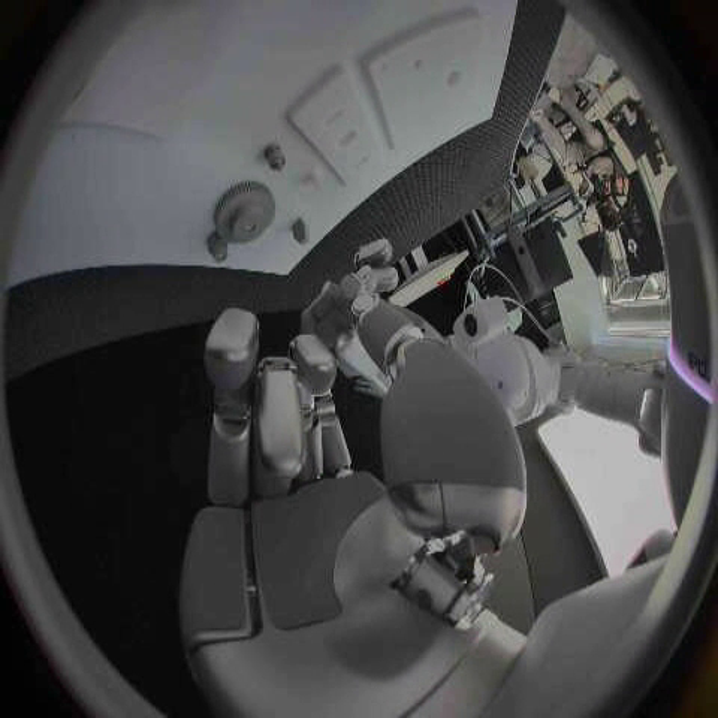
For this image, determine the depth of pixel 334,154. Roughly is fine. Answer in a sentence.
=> The camera sees pixel 334,154 at a depth of 15 cm.
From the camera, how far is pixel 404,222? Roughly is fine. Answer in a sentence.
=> In this image, the depth of pixel 404,222 is roughly 39 cm.
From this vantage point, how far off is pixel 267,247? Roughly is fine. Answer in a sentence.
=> As far as I can tell, pixel 267,247 is 24 cm from the camera.
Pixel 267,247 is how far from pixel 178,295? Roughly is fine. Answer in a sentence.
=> The real-world distance between pixel 178,295 and pixel 267,247 is approximately 13 cm.
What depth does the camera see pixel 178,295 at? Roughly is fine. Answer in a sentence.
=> Pixel 178,295 sits 20 cm from the camera.
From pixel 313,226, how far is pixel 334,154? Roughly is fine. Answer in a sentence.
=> The 3D distance between pixel 313,226 and pixel 334,154 comes to 11 cm.
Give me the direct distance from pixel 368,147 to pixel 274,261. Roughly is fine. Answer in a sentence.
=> The segment joining pixel 368,147 and pixel 274,261 has a length of 19 cm.
